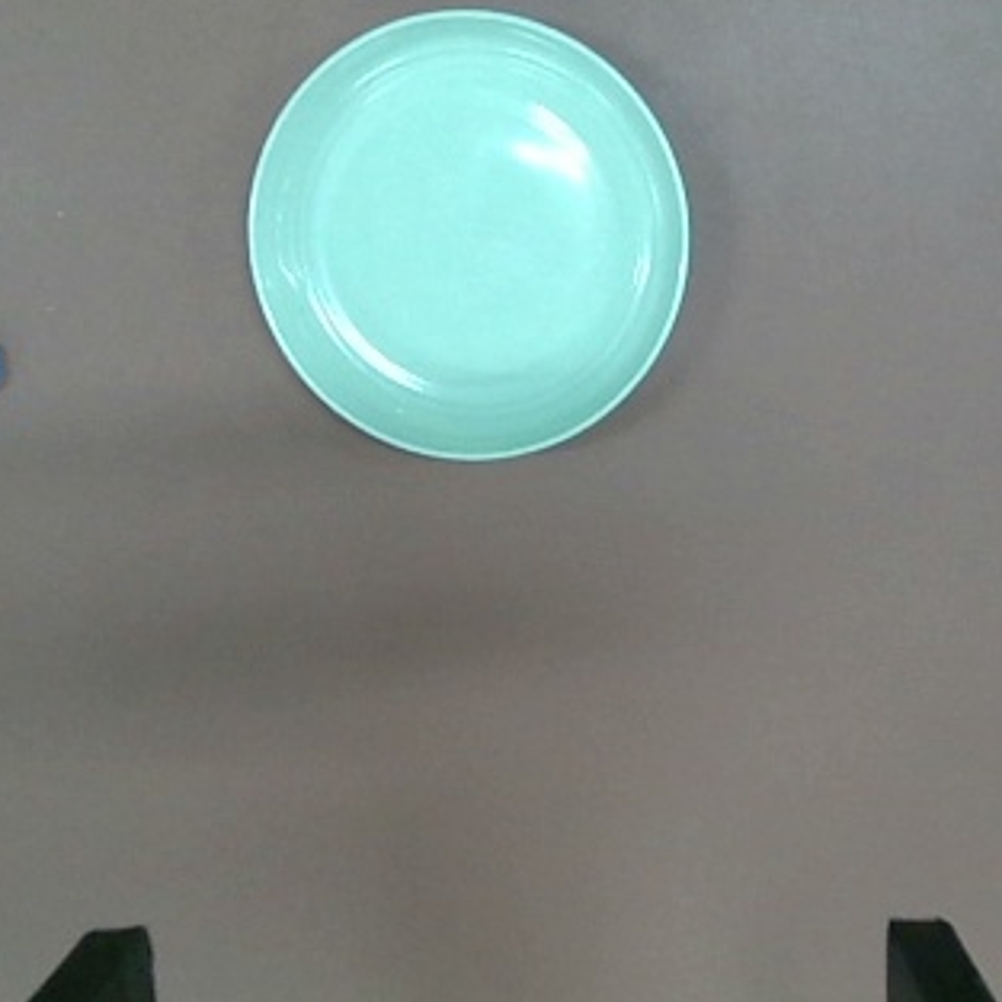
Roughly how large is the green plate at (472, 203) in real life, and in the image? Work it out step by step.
Real size ≈ 19.8 cm
Opposite edges: (468, 14), (468, 459)
Size in pixels = 459 − 14 = 445 px
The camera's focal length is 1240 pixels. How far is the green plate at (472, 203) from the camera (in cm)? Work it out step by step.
Distance = focal length × real size / size in pixels = 1240 × 19.8 / 445 = 55.2 cm
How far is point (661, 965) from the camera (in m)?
0.665
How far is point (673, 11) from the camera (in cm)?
55.4
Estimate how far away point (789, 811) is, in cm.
64.2
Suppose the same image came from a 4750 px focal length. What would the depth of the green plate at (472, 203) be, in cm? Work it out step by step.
Distance = focal length × real size / size in pixels = 4750 × 19.8 / 445 = 211.3 cm
